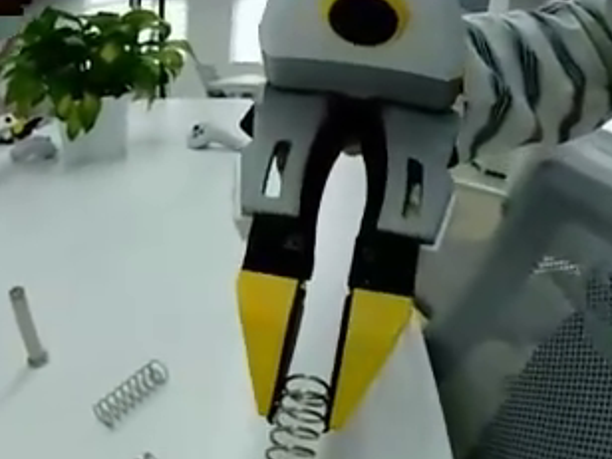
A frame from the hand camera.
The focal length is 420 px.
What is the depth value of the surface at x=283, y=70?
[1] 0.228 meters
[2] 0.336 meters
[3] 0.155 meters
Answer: 3
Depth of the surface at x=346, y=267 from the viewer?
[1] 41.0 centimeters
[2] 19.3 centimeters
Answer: 1
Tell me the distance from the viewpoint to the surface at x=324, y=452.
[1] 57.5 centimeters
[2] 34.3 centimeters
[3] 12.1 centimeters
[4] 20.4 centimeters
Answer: 4
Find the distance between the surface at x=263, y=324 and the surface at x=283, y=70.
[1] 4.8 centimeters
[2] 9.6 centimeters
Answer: 2
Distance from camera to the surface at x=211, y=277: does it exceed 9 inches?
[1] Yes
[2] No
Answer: 1
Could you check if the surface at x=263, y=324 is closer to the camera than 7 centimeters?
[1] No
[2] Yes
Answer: 1
